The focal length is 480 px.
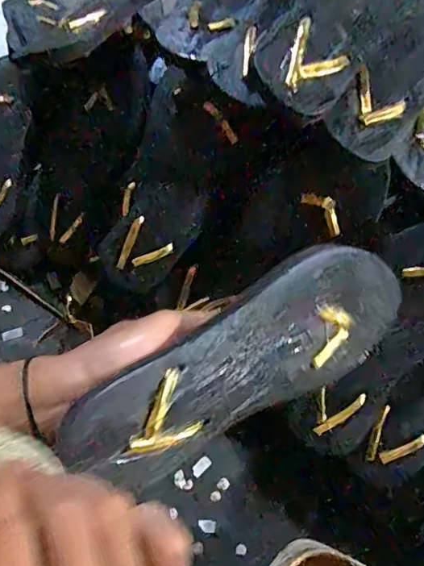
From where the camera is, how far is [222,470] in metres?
0.499

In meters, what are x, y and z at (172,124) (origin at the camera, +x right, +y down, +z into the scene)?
(-0.038, -0.148, 0.480)

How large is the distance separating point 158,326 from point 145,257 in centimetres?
22.9

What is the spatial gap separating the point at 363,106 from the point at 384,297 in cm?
15.6

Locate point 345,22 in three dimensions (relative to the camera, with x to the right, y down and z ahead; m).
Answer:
(0.099, -0.192, 0.392)

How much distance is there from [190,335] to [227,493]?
30.6cm

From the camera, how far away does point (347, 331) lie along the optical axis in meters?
0.317

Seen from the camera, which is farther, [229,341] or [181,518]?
[181,518]

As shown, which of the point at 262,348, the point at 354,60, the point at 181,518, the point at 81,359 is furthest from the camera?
the point at 181,518

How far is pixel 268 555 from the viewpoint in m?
0.461

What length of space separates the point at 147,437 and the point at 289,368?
0.102 metres

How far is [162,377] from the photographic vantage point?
0.815 feet

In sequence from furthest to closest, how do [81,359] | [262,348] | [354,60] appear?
[354,60] > [262,348] > [81,359]

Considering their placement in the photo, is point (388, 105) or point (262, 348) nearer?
point (262, 348)

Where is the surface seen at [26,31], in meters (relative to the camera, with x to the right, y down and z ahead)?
(-0.229, -0.304, 0.623)

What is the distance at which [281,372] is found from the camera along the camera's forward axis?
296 millimetres

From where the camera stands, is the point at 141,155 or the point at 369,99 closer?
the point at 369,99

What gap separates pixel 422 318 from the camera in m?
0.418

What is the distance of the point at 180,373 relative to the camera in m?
0.254

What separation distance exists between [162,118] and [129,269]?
0.494ft

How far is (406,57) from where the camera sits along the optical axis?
0.416 m

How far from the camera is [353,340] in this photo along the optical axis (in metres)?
0.326

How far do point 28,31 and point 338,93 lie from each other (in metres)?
0.434
